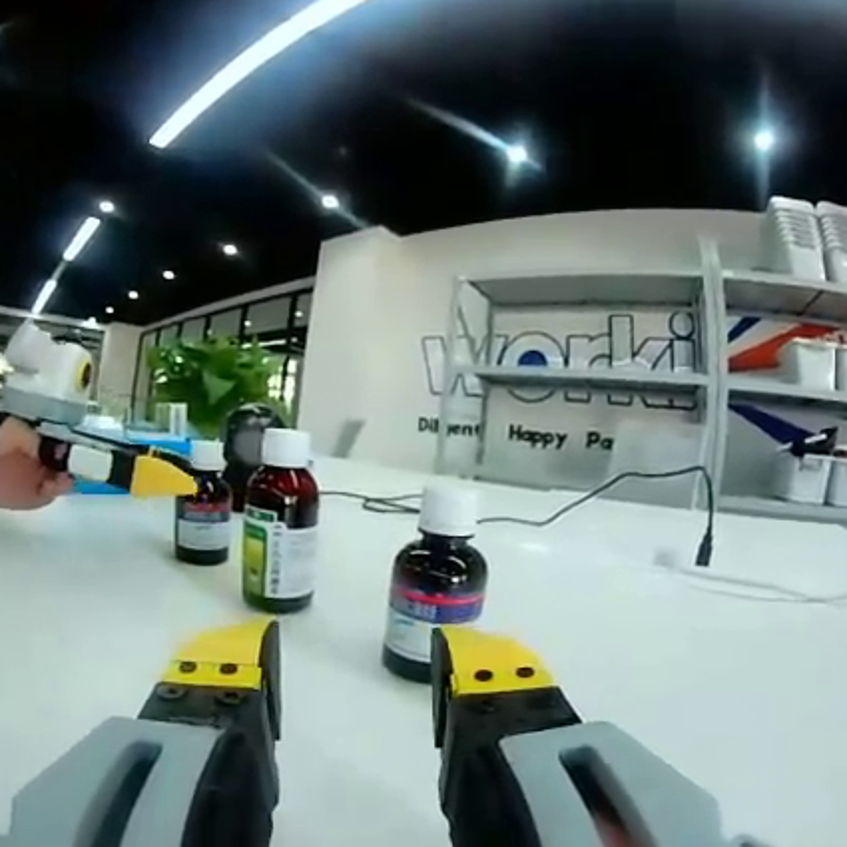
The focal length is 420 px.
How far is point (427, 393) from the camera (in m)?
3.116
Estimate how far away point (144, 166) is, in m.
2.543
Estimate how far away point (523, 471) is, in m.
2.626
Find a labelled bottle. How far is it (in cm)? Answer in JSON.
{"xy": [204, 513], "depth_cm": 31.0}
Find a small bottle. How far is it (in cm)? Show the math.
Location: (280, 517)
Edge pixels: (244, 521), (317, 521)
Size in the image = 317 - 244 = 73 px
Physical size ≈ 4.6 cm
Distance from the camera = focal length × physical size / size in the image = 420 × 4.6 / 73 = 26.5 cm
